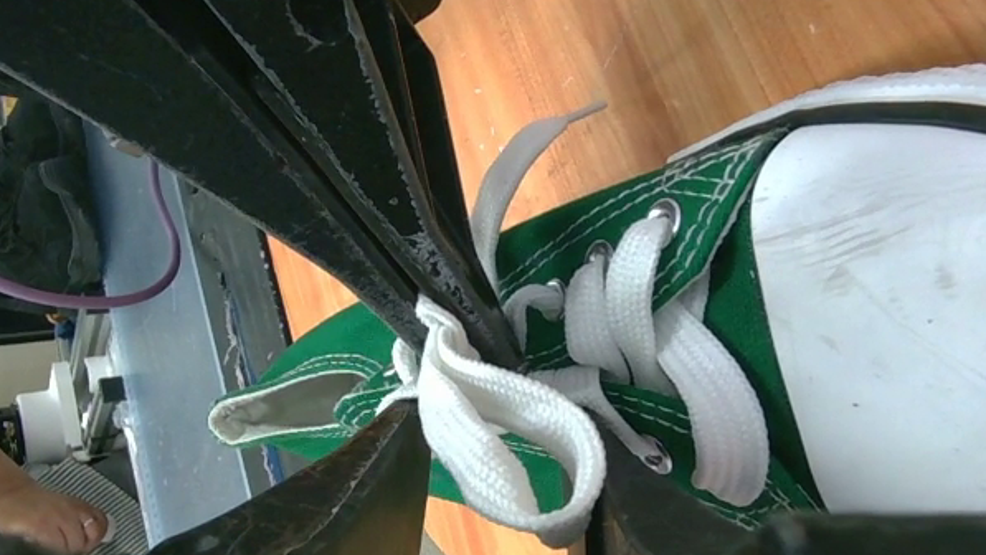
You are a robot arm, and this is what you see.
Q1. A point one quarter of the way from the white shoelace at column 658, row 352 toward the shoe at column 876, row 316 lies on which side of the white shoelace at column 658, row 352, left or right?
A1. right

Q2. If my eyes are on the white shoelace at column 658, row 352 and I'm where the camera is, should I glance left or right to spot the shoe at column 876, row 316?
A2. right

